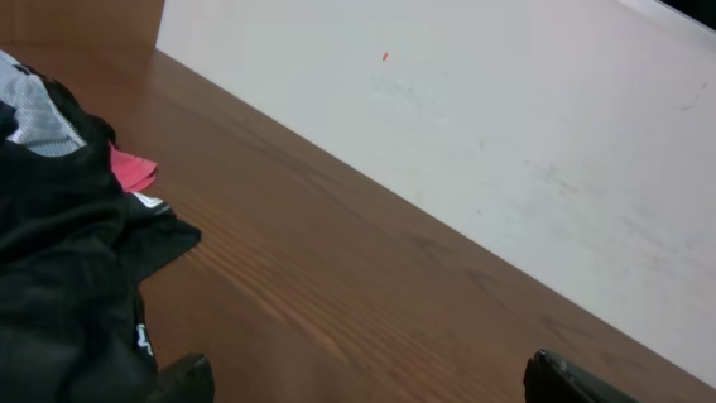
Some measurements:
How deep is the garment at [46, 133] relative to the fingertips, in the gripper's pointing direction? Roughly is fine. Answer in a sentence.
For the fingertips to be even with the garment at [46, 133], the arm must advance 26 cm.

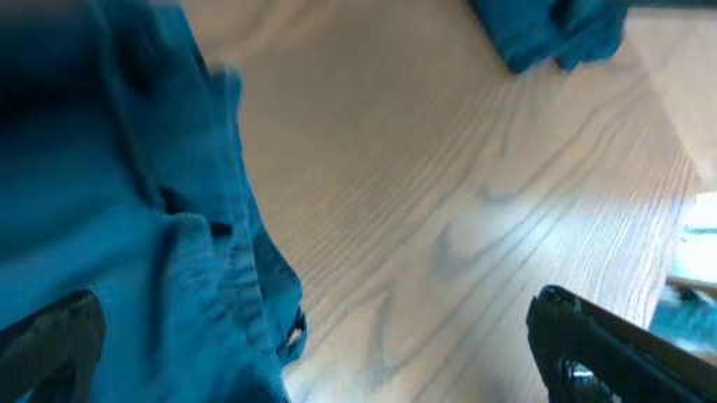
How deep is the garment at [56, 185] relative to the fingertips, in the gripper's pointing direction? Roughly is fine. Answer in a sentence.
For the fingertips to be even with the garment at [56, 185], the arm must advance 9 cm.

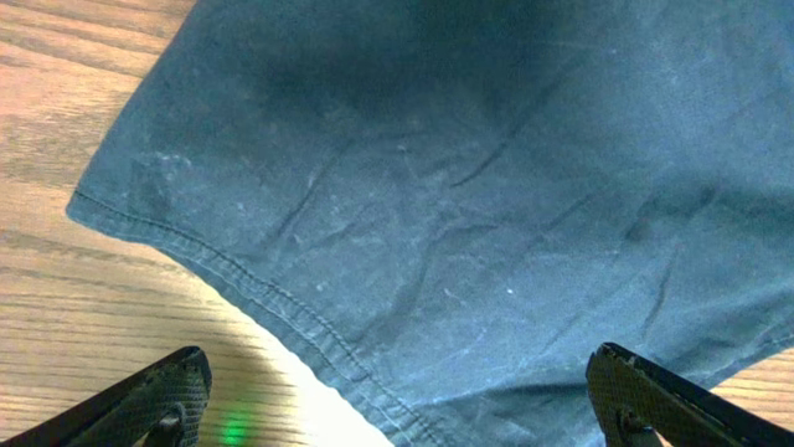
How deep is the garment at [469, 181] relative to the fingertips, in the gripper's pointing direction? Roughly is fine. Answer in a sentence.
For the fingertips to be even with the garment at [469, 181], the arm must advance 10 cm.

